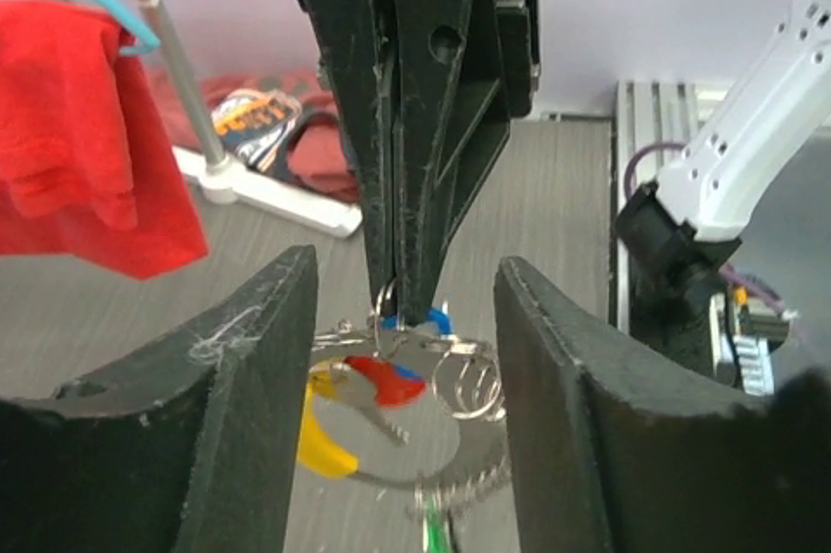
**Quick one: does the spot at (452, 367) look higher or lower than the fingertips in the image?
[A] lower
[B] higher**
[A]

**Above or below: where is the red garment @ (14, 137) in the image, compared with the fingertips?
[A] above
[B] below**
[A]

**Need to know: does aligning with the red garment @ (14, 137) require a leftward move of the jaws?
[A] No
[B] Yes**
[B]

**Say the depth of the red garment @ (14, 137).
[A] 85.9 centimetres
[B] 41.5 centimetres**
[B]

